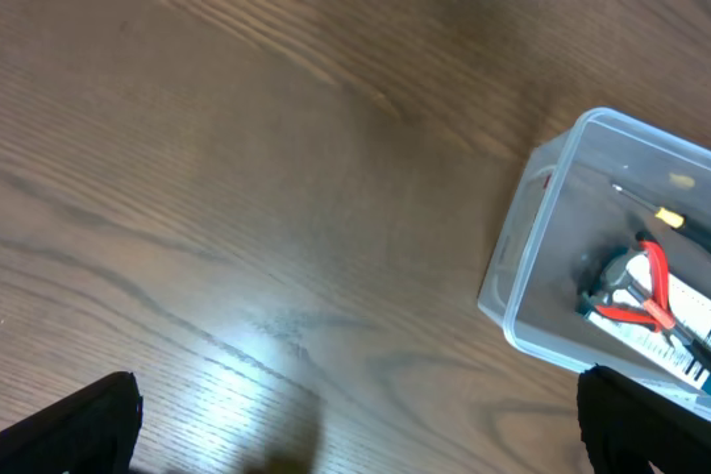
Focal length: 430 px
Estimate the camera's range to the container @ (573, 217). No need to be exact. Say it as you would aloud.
Forty centimetres
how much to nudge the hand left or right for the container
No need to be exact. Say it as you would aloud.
Nineteen centimetres right
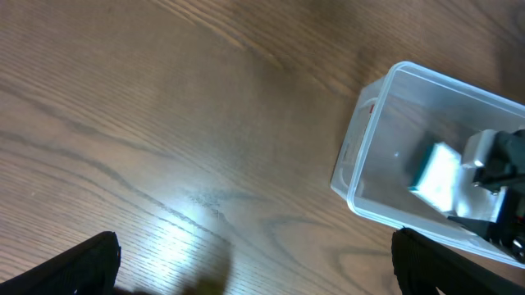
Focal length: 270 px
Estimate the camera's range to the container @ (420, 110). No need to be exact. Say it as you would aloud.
Forty-one centimetres
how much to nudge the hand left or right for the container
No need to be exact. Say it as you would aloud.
Twenty-four centimetres right
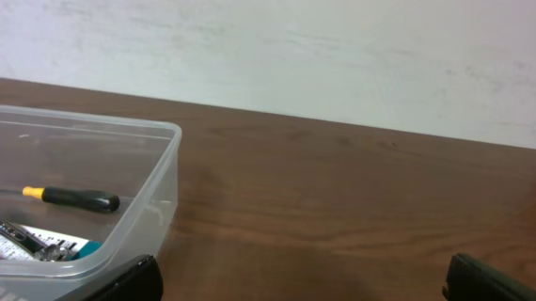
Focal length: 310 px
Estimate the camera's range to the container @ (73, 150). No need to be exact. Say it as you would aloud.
Thirty-two centimetres
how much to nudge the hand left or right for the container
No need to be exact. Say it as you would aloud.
Twenty-four centimetres left
